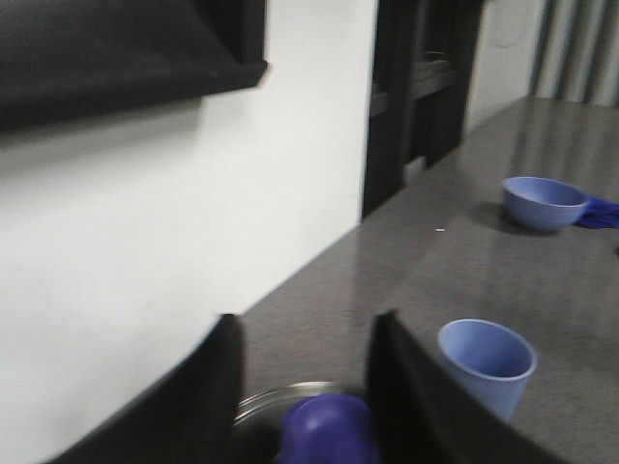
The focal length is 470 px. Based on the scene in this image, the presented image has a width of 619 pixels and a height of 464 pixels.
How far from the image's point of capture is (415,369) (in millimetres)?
80

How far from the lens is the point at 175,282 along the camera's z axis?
507 millimetres

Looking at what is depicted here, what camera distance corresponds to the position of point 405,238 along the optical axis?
85.0 centimetres

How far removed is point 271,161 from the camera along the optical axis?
0.597 metres

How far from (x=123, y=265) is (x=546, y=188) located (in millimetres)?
819

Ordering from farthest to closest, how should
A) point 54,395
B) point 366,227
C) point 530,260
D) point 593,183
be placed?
1. point 593,183
2. point 366,227
3. point 530,260
4. point 54,395

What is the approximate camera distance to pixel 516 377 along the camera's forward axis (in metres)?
0.403

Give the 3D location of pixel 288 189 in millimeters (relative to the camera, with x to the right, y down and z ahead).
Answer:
(-30, -28, 651)

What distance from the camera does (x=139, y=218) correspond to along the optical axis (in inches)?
17.51

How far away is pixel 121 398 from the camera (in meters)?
0.489

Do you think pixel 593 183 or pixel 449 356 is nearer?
pixel 449 356

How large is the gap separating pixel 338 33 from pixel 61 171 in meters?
0.426

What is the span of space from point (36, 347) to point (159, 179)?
0.174 metres

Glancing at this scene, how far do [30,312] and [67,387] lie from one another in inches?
3.60

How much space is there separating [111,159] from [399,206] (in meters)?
0.679

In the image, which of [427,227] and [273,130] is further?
[427,227]

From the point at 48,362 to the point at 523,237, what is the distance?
781mm

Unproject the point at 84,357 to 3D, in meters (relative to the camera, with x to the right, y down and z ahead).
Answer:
(-0.206, 0.134, 0.437)

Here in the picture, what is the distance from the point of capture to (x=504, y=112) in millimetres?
1968

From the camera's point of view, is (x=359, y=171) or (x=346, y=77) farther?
(x=359, y=171)

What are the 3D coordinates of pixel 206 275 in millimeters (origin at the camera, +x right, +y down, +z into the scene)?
(-119, 74, 546)

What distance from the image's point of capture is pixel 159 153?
17.44 inches

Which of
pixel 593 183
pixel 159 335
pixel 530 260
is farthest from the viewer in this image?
pixel 593 183
